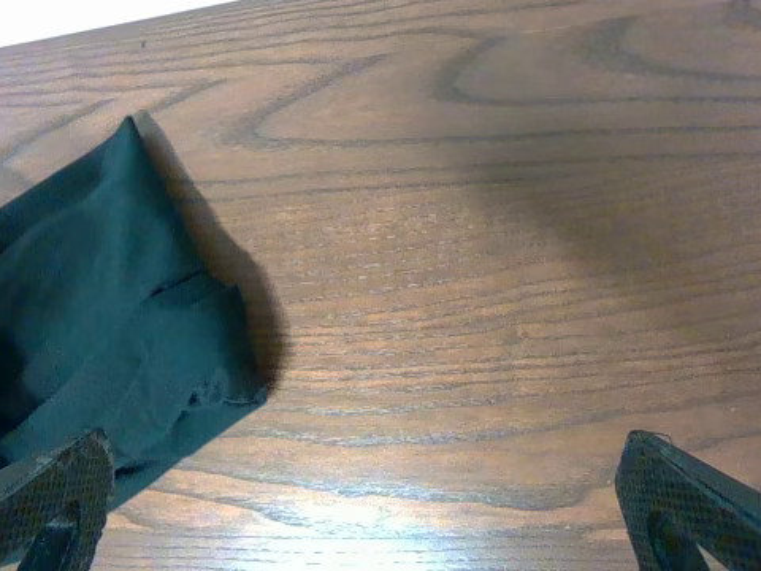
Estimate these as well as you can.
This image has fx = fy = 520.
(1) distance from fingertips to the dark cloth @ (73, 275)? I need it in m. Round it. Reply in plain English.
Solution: It measures 0.30 m.
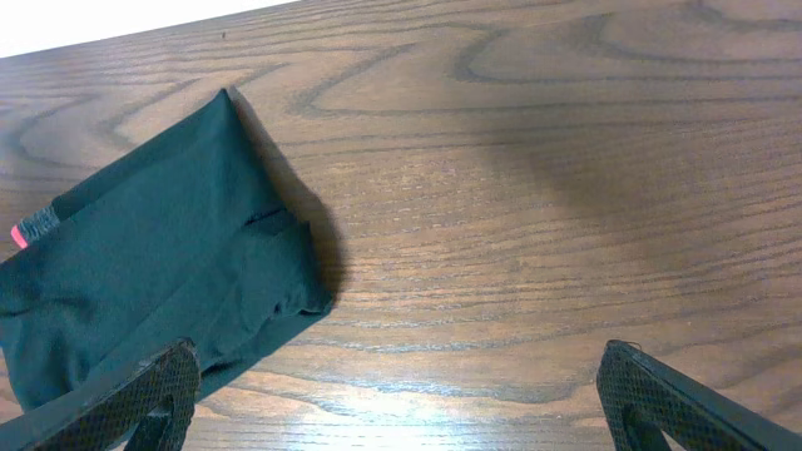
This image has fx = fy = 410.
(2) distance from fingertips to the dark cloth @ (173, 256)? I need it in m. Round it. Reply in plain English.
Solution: It measures 0.29 m.
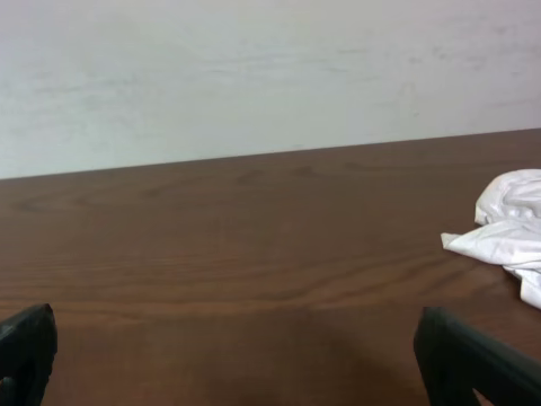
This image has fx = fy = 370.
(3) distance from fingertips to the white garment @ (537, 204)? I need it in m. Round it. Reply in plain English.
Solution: It measures 0.42 m.
